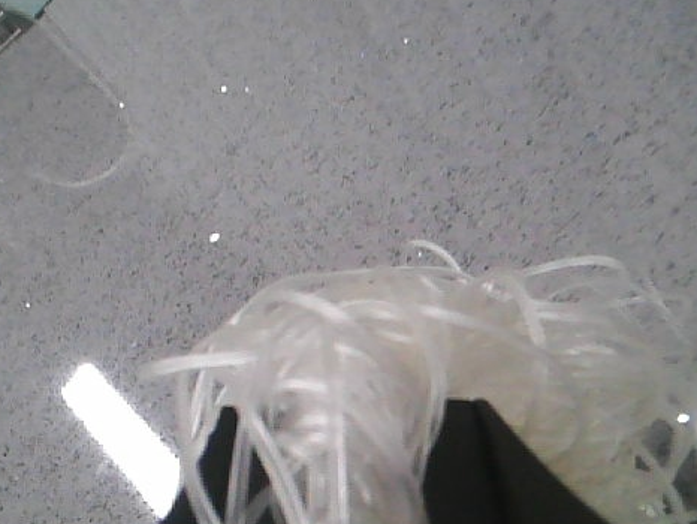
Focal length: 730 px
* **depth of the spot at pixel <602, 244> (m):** 0.361
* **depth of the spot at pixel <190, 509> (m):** 0.086
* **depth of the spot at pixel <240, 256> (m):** 0.474
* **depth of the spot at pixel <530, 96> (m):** 0.441
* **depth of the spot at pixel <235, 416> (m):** 0.105
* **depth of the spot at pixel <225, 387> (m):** 0.112
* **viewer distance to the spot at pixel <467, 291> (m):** 0.140
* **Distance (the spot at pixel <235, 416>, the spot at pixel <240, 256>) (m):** 0.374
